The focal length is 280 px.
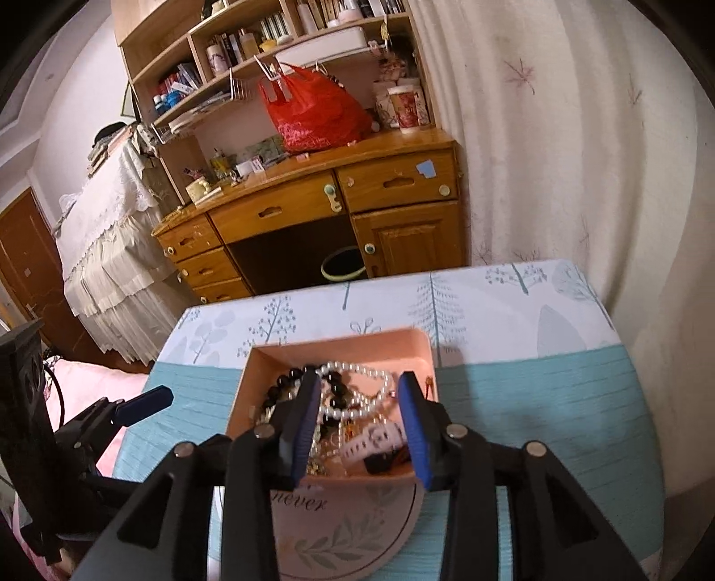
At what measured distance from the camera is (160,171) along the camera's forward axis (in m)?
0.93

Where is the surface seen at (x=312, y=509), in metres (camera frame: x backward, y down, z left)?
(-0.180, 0.168, 0.038)

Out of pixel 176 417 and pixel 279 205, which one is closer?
pixel 176 417

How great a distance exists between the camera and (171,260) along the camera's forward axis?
991 millimetres

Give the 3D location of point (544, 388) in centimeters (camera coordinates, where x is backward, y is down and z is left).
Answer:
(-19.8, 7.3, -16.8)

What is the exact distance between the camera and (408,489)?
17.6 centimetres

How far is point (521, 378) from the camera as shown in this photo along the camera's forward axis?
21.3cm

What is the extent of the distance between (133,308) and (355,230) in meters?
1.26

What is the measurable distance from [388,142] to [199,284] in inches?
38.30

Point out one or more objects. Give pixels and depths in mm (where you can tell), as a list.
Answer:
- white watch band [373, 439]
- white pearl strand [357, 371]
- black bead bracelet [286, 380]
- wooden desk [322, 201]: 781 mm

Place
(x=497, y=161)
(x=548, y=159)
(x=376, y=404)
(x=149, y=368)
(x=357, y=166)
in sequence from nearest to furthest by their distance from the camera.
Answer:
(x=376, y=404), (x=548, y=159), (x=497, y=161), (x=357, y=166), (x=149, y=368)

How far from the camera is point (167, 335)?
1.21 metres

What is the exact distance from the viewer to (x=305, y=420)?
0.09 meters

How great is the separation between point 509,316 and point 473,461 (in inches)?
9.58

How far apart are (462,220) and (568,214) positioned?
48.2 cm

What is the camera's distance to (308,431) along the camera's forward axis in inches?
3.45

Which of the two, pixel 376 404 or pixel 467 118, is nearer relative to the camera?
pixel 376 404

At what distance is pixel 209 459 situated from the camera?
68mm
